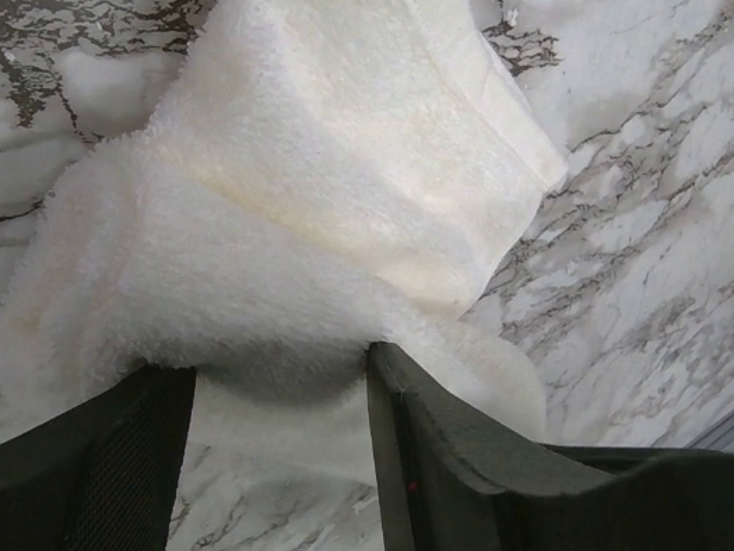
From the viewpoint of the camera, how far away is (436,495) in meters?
0.075

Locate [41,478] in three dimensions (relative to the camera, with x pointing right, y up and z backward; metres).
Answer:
(-0.036, -0.023, -0.064)

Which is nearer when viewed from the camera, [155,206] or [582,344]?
[155,206]

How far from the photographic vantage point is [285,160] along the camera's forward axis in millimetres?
143

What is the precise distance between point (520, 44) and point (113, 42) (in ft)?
0.483

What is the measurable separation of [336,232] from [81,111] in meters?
0.065

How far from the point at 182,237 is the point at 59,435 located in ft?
0.150

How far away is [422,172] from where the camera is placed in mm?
177

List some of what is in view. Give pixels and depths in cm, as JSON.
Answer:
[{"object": "cream-white towel", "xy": [326, 174], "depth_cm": 14.9}]

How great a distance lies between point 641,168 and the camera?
1.067 ft

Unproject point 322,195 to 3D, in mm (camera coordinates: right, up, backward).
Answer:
(-11, 20, -148)

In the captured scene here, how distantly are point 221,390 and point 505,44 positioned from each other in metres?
0.157

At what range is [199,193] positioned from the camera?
123mm

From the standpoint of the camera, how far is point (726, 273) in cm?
49.5

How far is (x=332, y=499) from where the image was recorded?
0.266 m

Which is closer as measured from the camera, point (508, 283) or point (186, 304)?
point (186, 304)

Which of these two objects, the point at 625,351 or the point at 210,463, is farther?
the point at 625,351

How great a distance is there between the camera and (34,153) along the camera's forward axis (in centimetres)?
12.9
